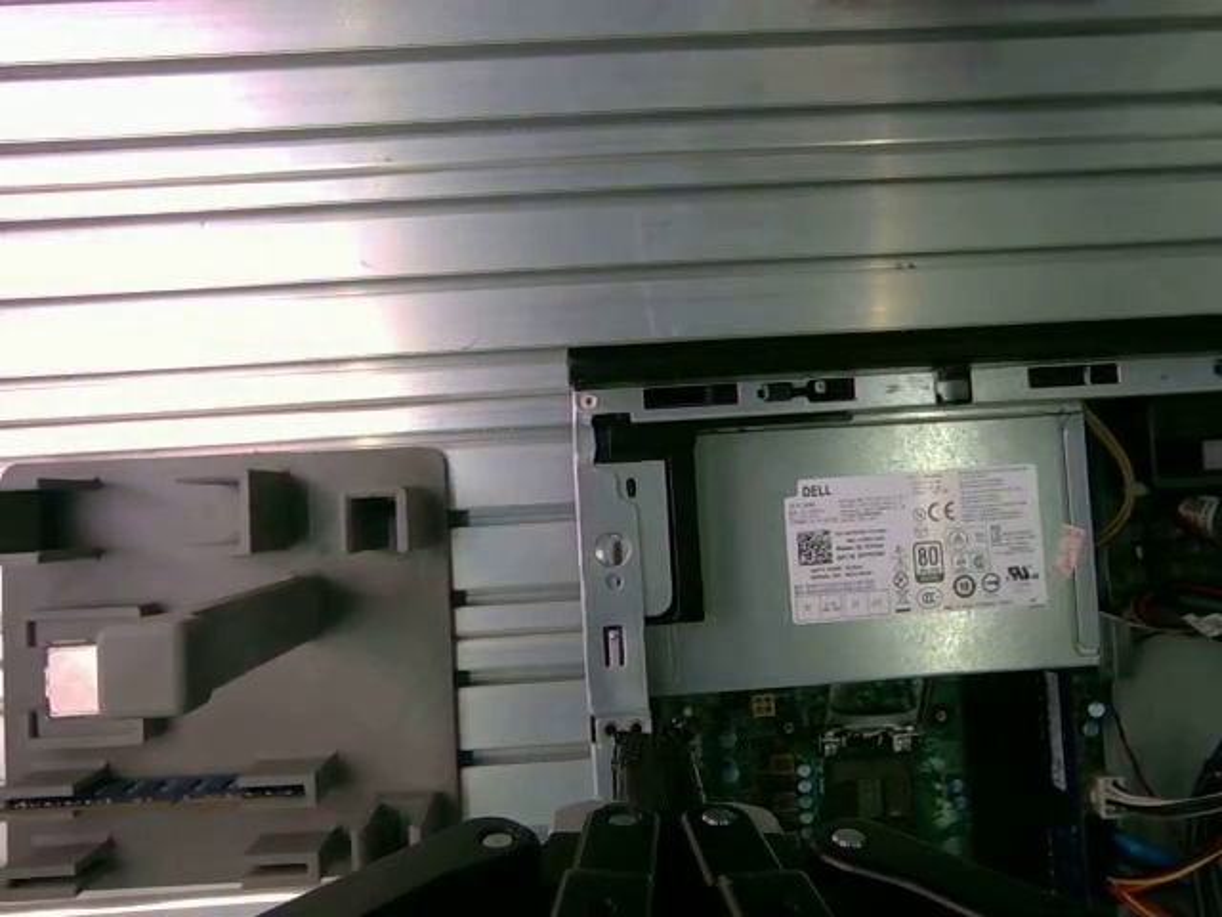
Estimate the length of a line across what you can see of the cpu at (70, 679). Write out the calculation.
True span ≈ 3.3 cm
Edge pixels: (70, 644), (72, 715)
Span in the image = √((72 − 70)² + (715 − 644)²) = 71 px
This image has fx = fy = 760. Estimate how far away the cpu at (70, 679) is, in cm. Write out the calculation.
Depth = focal length × true span / span in the image = 760 × 3.3 / 71 = 35.3 cm
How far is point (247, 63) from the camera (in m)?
0.385
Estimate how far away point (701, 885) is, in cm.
9.8
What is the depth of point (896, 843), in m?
0.103
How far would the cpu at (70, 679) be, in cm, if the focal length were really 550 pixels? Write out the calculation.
Depth = focal length × true span / span in the image = 550 × 3.3 / 71 = 25.6 cm
